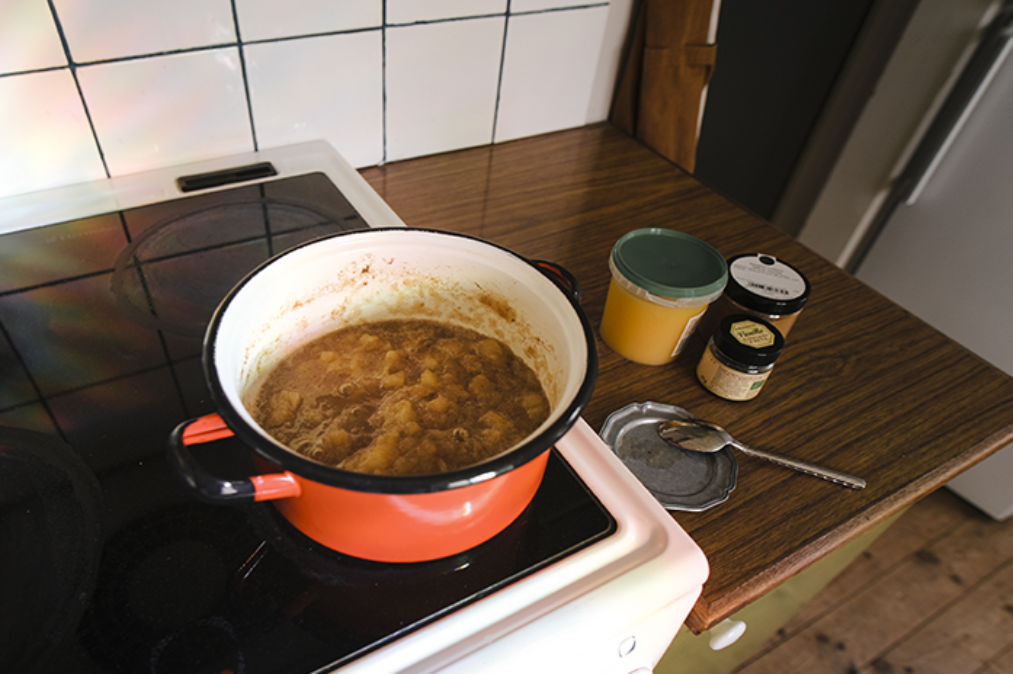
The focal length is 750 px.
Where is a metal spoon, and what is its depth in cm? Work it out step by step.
Pixel: (721, 439)
Edge pixels: (659, 426), (864, 484)
Size in the image = √((864 - 659)² + (484 - 426)²) = 213 px
Real size ≈ 15.6 cm
Distance from the camera = focal length · real size / size in the image = 750 · 15.6 / 213 = 54.9 cm
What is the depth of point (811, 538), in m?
0.496
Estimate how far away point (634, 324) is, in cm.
59.9
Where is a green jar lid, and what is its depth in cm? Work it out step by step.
Pixel: (670, 263)
Edge pixels: (614, 249), (725, 279)
Size in the image = √((725 - 614)² + (279 - 249)²) = 115 px
Real size ≈ 9.1 cm
Distance from the camera = focal length · real size / size in the image = 750 · 9.1 / 115 = 59.3 cm
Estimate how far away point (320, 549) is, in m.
0.436
